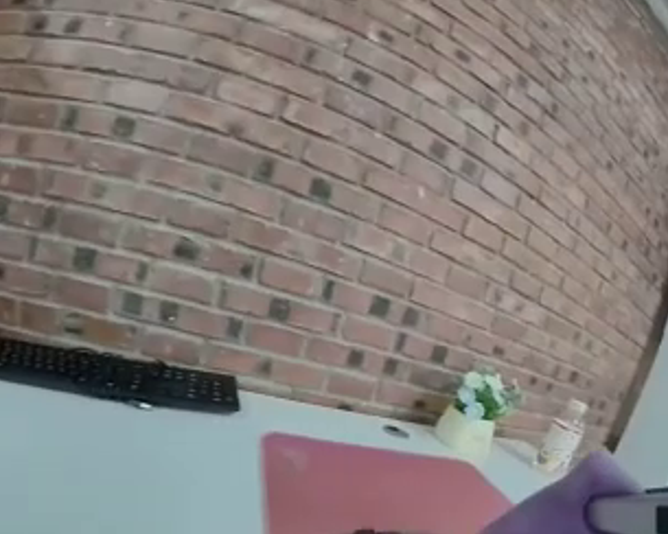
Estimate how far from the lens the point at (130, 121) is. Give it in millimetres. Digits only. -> 556
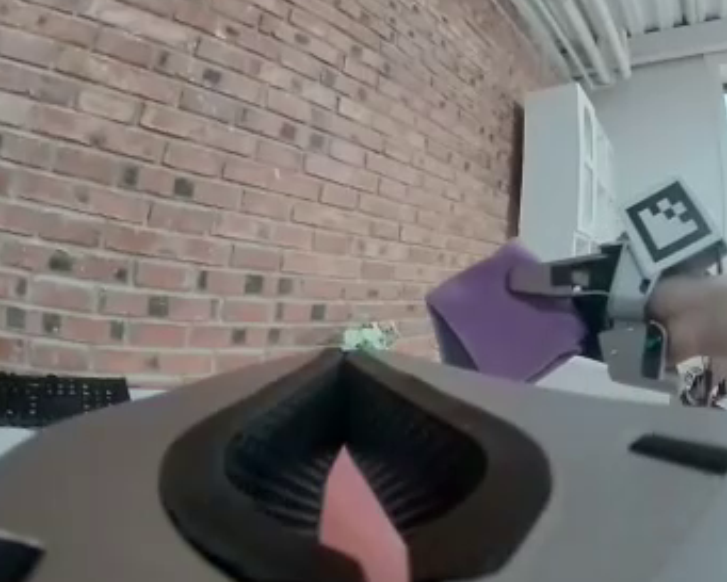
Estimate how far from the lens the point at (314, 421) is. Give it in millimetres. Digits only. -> 103
